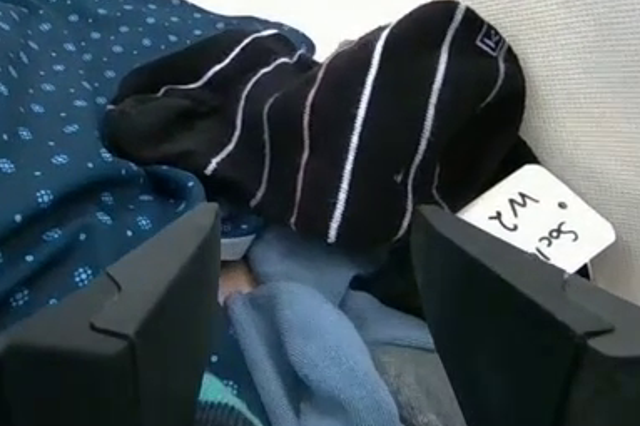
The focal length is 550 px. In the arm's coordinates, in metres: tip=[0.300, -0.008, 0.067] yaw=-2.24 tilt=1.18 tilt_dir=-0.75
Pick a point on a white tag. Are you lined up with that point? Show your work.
White tag: pixel (528, 211)
Going straight down, the gripper lands at: (263, 367)
Offset right in the image ~ 0.081 m
Offset up in the image ~ 0.045 m
Image right, in the arm's axes = (cos(yaw), sin(yaw)) = (cos(-2.24), sin(-2.24)) = (-0.620, -0.784)
Image up, in the arm's axes = (-sin(yaw), cos(yaw)) = (0.784, -0.620)
Move = offset right * image right + offset up * image up = 0.081 * (-0.620, -0.784) + 0.045 * (0.784, -0.620) = (-0.015, -0.091) m
New position = tip + move = (0.300, -0.008) + (-0.015, -0.091) = (0.285, -0.099) m
Distance to move = sqrt((-0.015)**2 + (-0.091)**2) = 0.092 m
Lined up (within 0.02 m)? 0.092 >= 0.02, so no
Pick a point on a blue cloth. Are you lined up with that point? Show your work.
Blue cloth: pixel (309, 323)
Going straight down, the gripper lands at: (263, 367)
Offset right in the image ~ 0.013 m
Offset up in the image ~ 0.011 m
Image right, in the arm's axes = (cos(yaw), sin(yaw)) = (cos(-2.24), sin(-2.24)) = (-0.620, -0.784)
Image up, in the arm's axes = (-sin(yaw), cos(yaw)) = (0.784, -0.620)
Move = offset right * image right + offset up * image up = 0.013 * (-0.620, -0.784) + 0.011 * (0.784, -0.620) = (0.001, -0.017) m
New position = tip + move = (0.300, -0.008) + (0.001, -0.017) = (0.301, -0.025) m
Distance to move = sqrt(0.001**2 + (-0.017)**2) = 0.017 m
Lined up (within 0.02 m)? 0.017 < 0.02, so yes
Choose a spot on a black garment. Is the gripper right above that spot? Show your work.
Black garment: pixel (353, 137)
Going straight down, the gripper lands at: (263, 367)
Offset right in the image ~ 0.019 m
Offset up in the image ~ 0.053 m
Image right, in the arm's axes = (cos(yaw), sin(yaw)) = (cos(-2.24), sin(-2.24)) = (-0.620, -0.784)
Image up, in the arm's axes = (-sin(yaw), cos(yaw)) = (0.784, -0.620)
Move = offset right * image right + offset up * image up = 0.019 * (-0.620, -0.784) + 0.053 * (0.784, -0.620) = (0.030, -0.048) m
New position = tip + move = (0.300, -0.008) + (0.030, -0.048) = (0.330, -0.056) m
Distance to move = sqrt(0.030**2 + (-0.048)**2) = 0.057 m
Lined up (within 0.02 m)? 0.057 >= 0.02, so no
